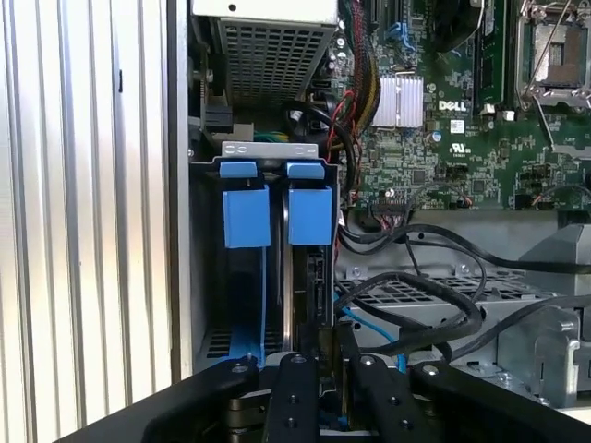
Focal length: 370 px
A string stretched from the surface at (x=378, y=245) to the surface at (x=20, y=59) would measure 0.333 m.
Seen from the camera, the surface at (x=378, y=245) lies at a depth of 0.327 m.
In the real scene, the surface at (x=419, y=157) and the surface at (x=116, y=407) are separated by 0.340 m, point to point.
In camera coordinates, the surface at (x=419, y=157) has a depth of 0.319 m.
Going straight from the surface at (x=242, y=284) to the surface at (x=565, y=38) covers 0.367 m.
